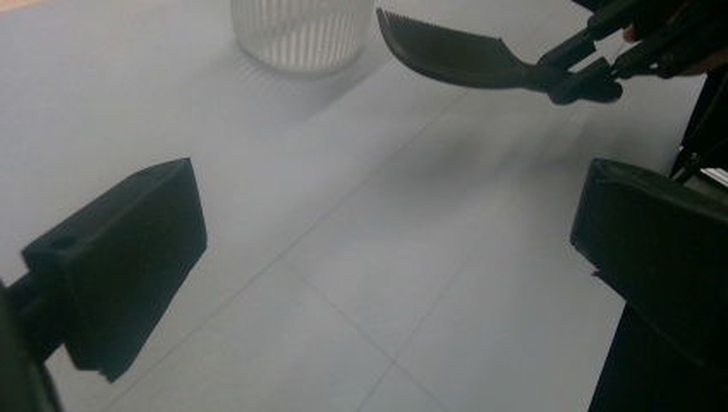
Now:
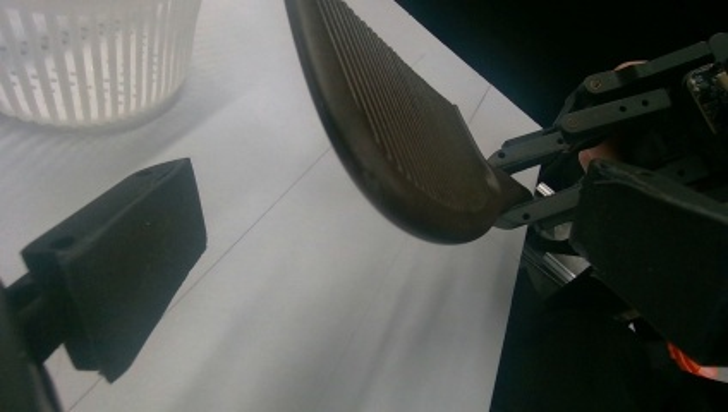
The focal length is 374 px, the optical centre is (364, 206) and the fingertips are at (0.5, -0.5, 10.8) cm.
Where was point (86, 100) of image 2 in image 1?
[305, 54]
